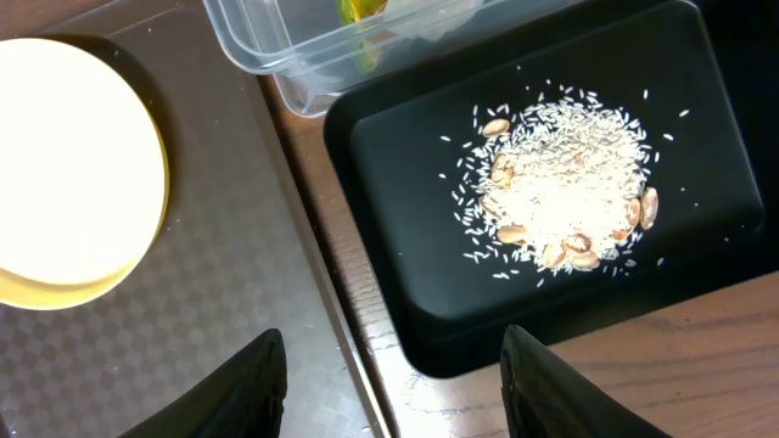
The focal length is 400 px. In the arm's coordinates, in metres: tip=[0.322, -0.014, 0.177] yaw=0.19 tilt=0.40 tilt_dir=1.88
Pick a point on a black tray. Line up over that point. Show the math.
Black tray: pixel (615, 48)
Spot straight below the gripper: (400, 259)
Error right in the image ≈ 0.144 m
Error up in the image ≈ 0.145 m
Image right, in the arm's axes = (cos(yaw), sin(yaw)) = (cos(0.19), sin(0.19)) = (0.982, 0.189)
Image up, in the arm's axes = (-sin(yaw), cos(yaw)) = (-0.189, 0.982)
Move = error right * image right + error up * image up = 0.144 * (0.982, 0.189) + 0.145 * (-0.189, 0.982) = (0.114, 0.170) m
Target = tip + move = (0.322, -0.014) + (0.114, 0.170) = (0.436, 0.156) m
Length of the move = sqrt(0.114^2 + 0.170^2) = 0.205 m
Lined up already (within 0.02 m)? 0.205 >= 0.02, so no
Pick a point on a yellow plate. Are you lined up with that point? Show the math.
Yellow plate: pixel (82, 152)
Spot straight below the gripper: (400, 259)
Error right in the image ≈ -0.232 m
Error up in the image ≈ 0.076 m
Image right, in the arm's axes = (cos(yaw), sin(yaw)) = (cos(0.19), sin(0.19)) = (0.982, 0.189)
Image up, in the arm's axes = (-sin(yaw), cos(yaw)) = (-0.189, 0.982)
Move = error right * image right + error up * image up = -0.232 * (0.982, 0.189) + 0.076 * (-0.189, 0.982) = (-0.242, 0.031) m
Target = tip + move = (0.322, -0.014) + (-0.242, 0.031) = (0.080, 0.017) m
Length of the move = sqrt((-0.242)^2 + 0.031^2) = 0.244 m
Lined up (within 0.02 m)? 0.244 >= 0.02, so no
